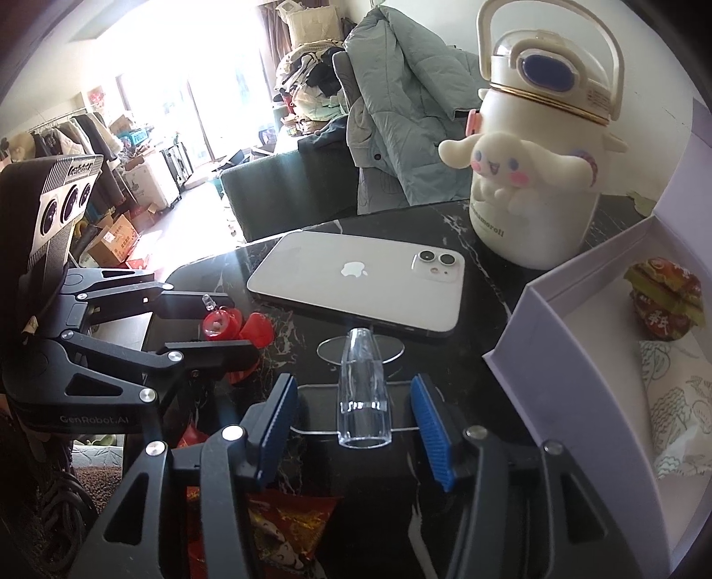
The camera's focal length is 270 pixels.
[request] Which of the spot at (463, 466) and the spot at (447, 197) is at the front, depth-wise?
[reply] spot at (463, 466)
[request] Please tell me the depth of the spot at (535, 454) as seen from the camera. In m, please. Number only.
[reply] 0.06
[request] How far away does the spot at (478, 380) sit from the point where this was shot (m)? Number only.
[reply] 0.13
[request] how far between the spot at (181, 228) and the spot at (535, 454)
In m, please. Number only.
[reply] 2.53
